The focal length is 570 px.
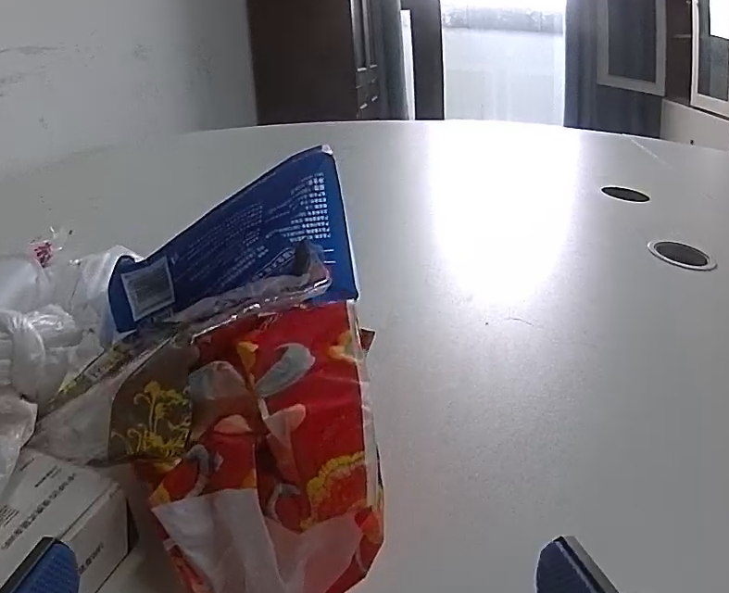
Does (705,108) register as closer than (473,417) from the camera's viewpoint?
No

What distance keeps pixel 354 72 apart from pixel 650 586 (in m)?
2.37

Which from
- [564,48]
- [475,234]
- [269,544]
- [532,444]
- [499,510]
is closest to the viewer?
[269,544]

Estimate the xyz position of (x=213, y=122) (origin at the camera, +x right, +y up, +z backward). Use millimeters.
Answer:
(-540, 659, -1999)

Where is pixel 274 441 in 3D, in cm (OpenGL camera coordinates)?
(-2.7, -4.3, -16.5)

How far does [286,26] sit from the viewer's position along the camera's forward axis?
2.23 m

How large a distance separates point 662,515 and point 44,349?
0.822ft

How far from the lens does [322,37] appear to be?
87.95 inches

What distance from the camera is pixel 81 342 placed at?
0.21 m

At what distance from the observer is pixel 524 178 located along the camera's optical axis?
662 millimetres

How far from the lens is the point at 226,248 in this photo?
296 millimetres

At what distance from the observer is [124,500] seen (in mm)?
178

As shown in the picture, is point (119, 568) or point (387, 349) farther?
point (387, 349)

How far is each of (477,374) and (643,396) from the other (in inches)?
3.49

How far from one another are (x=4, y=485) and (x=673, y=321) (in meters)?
0.37

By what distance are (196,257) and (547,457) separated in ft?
0.63

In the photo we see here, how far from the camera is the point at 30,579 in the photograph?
78 millimetres

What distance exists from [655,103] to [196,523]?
10.639ft

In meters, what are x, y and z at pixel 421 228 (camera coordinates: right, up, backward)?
(0.050, 0.060, -0.496)

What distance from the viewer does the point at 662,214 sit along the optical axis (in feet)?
1.81

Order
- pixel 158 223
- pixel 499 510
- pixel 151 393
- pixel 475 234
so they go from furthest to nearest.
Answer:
pixel 158 223 > pixel 475 234 > pixel 499 510 > pixel 151 393

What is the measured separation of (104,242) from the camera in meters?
0.52

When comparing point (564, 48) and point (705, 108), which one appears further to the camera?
point (564, 48)
